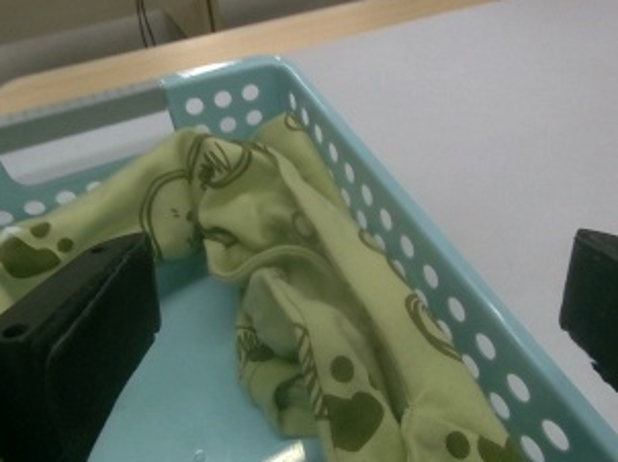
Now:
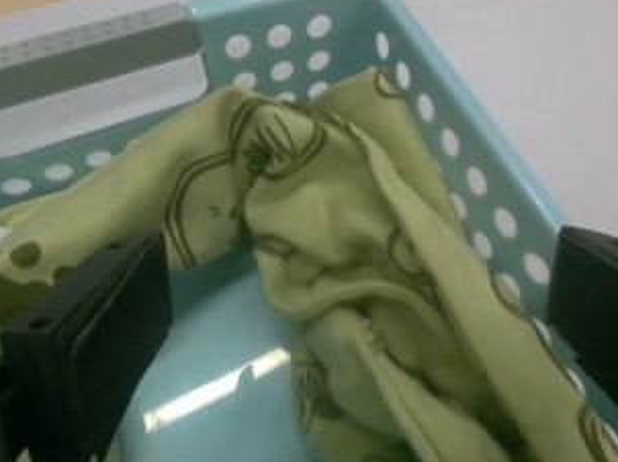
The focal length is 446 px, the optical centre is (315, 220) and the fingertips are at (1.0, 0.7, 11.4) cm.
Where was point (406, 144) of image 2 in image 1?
[307, 158]
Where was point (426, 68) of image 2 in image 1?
[315, 108]
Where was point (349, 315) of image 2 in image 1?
[266, 269]
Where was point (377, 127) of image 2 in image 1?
[289, 150]
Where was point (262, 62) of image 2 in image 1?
[213, 117]
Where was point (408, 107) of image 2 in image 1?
[308, 136]
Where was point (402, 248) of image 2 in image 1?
[301, 221]
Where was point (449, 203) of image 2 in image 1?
[338, 195]
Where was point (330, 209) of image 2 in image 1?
[258, 209]
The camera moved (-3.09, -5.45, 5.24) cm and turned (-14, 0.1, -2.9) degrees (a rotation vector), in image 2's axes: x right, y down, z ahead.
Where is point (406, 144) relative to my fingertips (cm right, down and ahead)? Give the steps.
In image 1: (307, 158)
Lens distortion: small
Without the rotation = (307, 158) rotated by (14, -0.1, 2.9) degrees = (312, 40)
Shift in y = 40 - 144 = -104 px
Pixels from centre = 40 - 220 = -180 px
Depth = (focal length * move down - pixels from centre * move ahead) / shift = (446 * (-5.45) - (-180) * 5.24) / (-104) = (-2430.7 - (-943.2)) / (-104) = -1487.5 / (-104) = 14.3 cm
Right of the camera = (x - centre x) * depth / focal length = (406 - 315) * 14.3 / 446 = 2.9 cm
Down from the camera = (y - centre y) * depth / focal length = (144 - 220) * 14.3 / 446 = -2.4 cm
Offset = (right, down, depth) - fingertips = (2.9, -2.4, 14.3) - (1.0, 0.7, 11.4) = (1.9, -3.1, 2.9) cm
Between the fingers? no
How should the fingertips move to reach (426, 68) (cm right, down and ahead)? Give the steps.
In image 1: (315, 108)
Lens distortion: small
Without the rotation = (315, 108) rotated by (14, -0.1, 2.9) degrees = (323, -18)
Shift in x = 323 - 426 = -103 px
Pixels from centre = 323 - 315 = 8 px
Depth = (focal length * move right - pixels from centre * move ahead) / shift = (446 * (-3.09) - 8 * 5.24) / (-103) = (-1378.14 - 41.92) / (-103) = -1420.06 / (-103) = 13.8 cm
Right of the camera = (x - centre x) * depth / focal length = (426 - 315) * 13.8 / 446 = 3.4 cm
Down from the camera = (y - centre y) * depth / focal length = (68 - 220) * 13.8 / 446 = -4.7 cm
Offset = (right, down, depth) - fingertips = (3.4, -4.7, 13.8) - (1.0, 0.7, 11.4) = (2.4, -5.4, 2.4) cm
Between the fingers? no
